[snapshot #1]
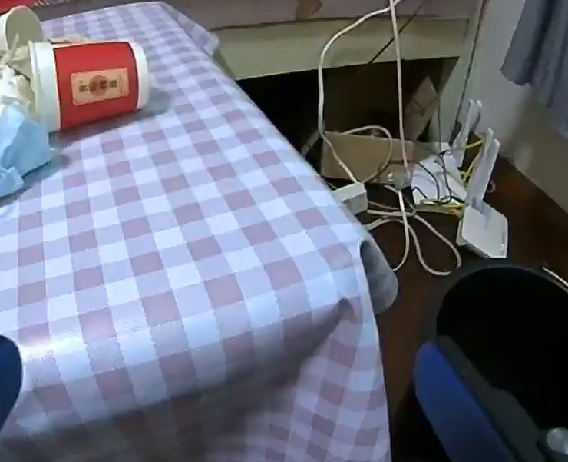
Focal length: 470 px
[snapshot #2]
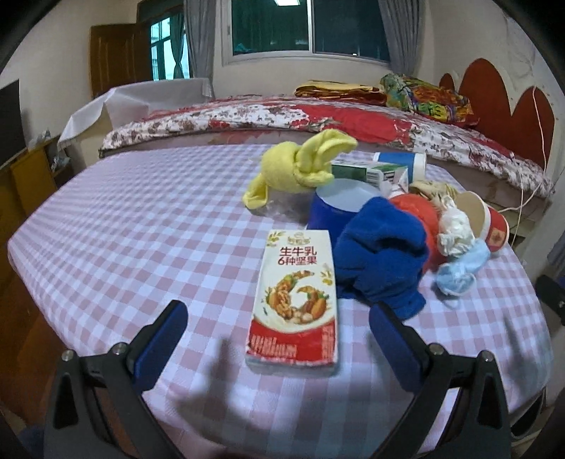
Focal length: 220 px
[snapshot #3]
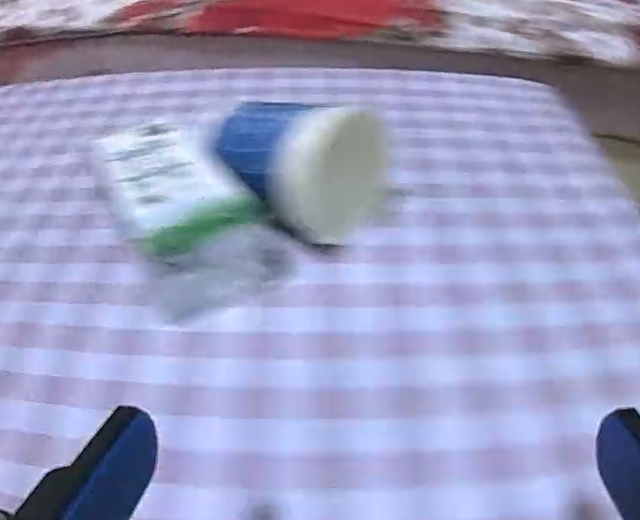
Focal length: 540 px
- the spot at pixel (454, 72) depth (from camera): 48cm
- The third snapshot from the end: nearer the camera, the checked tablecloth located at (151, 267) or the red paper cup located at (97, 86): the checked tablecloth
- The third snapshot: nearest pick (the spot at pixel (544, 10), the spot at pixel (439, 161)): the spot at pixel (439, 161)
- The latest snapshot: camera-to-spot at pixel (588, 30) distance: 45cm
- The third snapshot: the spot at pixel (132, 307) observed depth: 24cm
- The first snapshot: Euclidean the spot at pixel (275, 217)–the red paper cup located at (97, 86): 15cm
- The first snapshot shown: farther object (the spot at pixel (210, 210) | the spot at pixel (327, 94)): the spot at pixel (327, 94)
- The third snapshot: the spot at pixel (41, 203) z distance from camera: 31cm
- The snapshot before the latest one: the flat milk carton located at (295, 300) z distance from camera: 13cm
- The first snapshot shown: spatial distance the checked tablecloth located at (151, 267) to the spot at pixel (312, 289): 8cm
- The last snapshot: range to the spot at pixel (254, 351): 22cm
